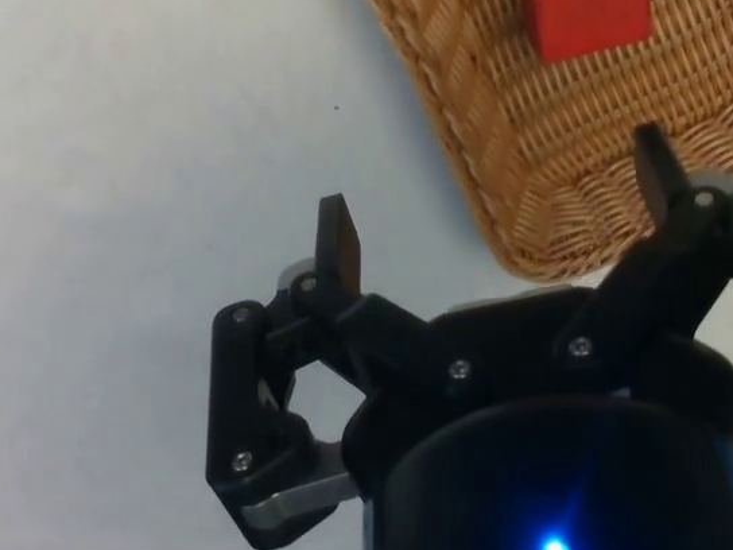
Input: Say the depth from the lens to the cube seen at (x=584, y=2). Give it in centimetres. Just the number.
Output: 36.0
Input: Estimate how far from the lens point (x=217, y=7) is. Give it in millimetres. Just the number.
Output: 425
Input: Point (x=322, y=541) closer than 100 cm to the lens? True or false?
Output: true
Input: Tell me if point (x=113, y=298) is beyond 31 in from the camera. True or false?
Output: false
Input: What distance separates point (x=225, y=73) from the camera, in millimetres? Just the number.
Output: 444
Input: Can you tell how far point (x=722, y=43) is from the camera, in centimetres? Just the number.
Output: 43.0
